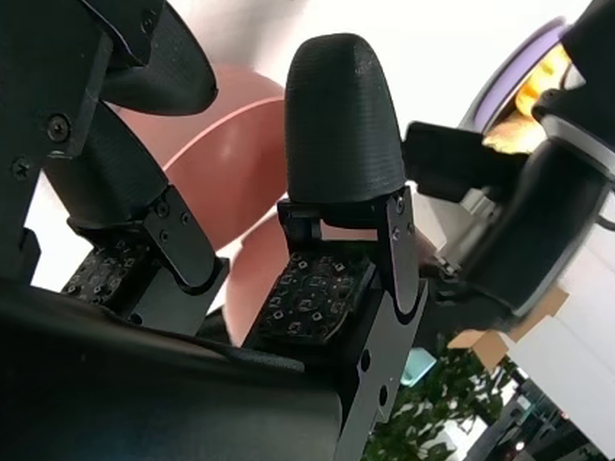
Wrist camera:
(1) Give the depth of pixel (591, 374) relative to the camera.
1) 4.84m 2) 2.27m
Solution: 2) 2.27m
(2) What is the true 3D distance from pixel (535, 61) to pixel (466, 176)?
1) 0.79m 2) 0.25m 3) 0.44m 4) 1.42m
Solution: 3) 0.44m
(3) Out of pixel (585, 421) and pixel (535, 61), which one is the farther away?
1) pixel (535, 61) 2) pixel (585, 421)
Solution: 2) pixel (585, 421)
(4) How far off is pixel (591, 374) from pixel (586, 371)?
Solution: 0.02m.
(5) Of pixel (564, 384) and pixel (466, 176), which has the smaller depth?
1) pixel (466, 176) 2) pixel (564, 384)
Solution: 1) pixel (466, 176)
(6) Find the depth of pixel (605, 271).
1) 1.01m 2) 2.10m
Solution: 2) 2.10m
